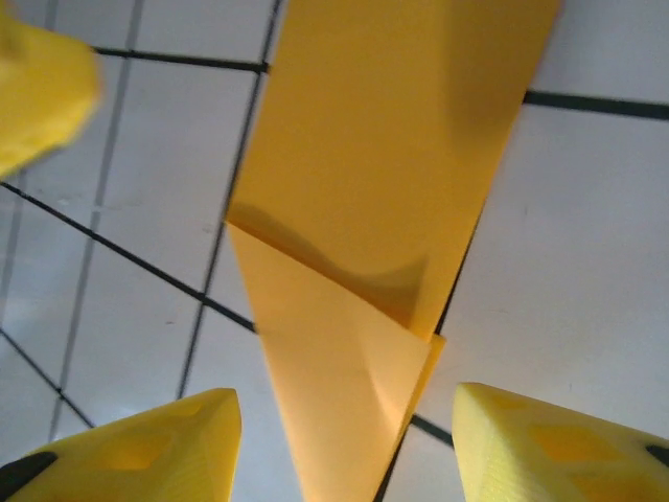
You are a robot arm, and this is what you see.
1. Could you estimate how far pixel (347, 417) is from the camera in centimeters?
13.9
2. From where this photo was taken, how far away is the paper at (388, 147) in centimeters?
13.5
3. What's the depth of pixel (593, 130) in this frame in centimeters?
10.5
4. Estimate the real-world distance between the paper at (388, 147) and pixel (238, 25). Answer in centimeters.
9.4
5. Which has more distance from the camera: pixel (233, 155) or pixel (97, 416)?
pixel (97, 416)
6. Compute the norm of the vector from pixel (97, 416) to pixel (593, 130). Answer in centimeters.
25.9
